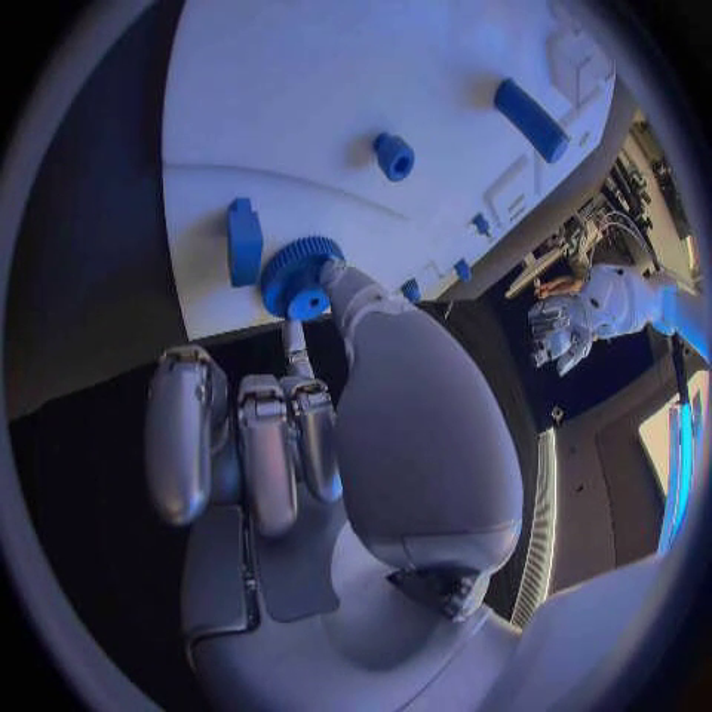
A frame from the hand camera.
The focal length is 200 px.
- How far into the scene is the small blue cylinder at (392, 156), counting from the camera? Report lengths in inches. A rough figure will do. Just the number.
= 2
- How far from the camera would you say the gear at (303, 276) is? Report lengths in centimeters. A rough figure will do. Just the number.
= 12
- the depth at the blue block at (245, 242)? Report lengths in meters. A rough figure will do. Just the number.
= 0.06
